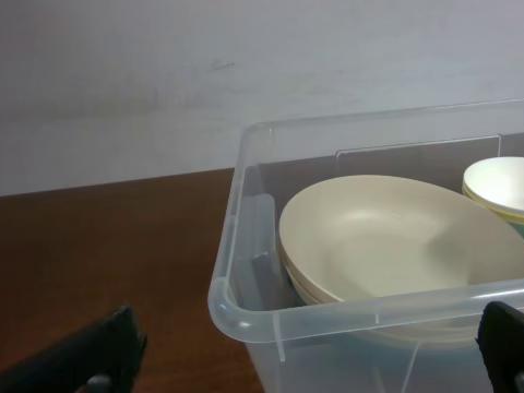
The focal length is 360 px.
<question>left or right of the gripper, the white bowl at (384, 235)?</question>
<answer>That's right.</answer>
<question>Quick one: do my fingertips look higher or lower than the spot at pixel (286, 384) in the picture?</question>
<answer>In the picture, the fingertips appear higher than the spot at pixel (286, 384).</answer>
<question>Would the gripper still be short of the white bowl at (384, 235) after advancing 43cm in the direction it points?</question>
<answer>No.</answer>
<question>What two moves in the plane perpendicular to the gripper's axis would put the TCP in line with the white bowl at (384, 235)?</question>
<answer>Move the gripper 7.1cm to the right and 12.2cm down.</answer>
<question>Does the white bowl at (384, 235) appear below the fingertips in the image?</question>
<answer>No.</answer>
